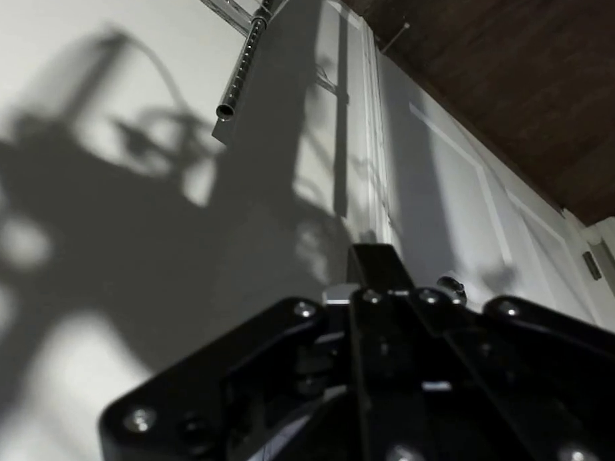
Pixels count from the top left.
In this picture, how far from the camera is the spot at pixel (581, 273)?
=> 60 inches
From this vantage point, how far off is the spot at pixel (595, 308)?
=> 55 inches
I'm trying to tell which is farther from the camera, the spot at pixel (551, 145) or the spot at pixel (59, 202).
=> the spot at pixel (551, 145)
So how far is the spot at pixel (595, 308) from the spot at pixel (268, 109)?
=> 45 inches
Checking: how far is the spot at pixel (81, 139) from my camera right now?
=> 18 inches
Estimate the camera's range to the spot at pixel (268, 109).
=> 30 inches
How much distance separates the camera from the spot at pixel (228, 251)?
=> 20 inches
